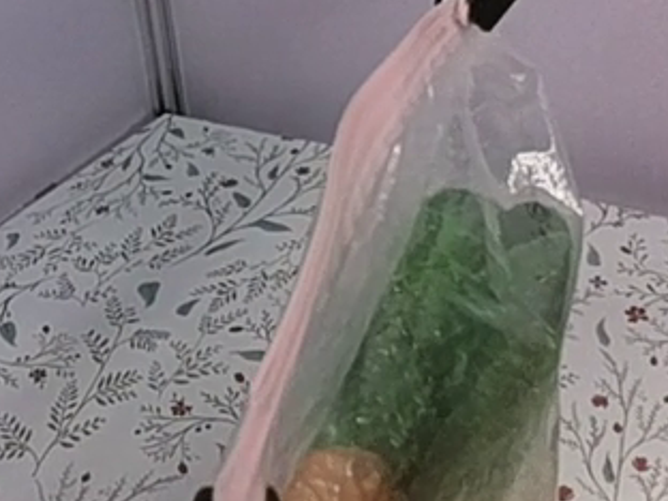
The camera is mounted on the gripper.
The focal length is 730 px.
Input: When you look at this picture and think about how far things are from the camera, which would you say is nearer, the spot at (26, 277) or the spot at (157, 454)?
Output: spot at (157, 454)
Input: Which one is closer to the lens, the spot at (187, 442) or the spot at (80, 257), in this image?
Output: spot at (187, 442)
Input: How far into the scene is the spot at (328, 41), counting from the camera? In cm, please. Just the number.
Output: 76.0
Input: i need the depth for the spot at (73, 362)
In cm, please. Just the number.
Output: 51.0
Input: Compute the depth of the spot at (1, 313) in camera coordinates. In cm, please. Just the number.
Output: 55.2
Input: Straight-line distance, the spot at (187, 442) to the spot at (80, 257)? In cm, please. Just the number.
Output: 23.6
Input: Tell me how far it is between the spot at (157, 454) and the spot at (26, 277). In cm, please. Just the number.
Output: 23.6
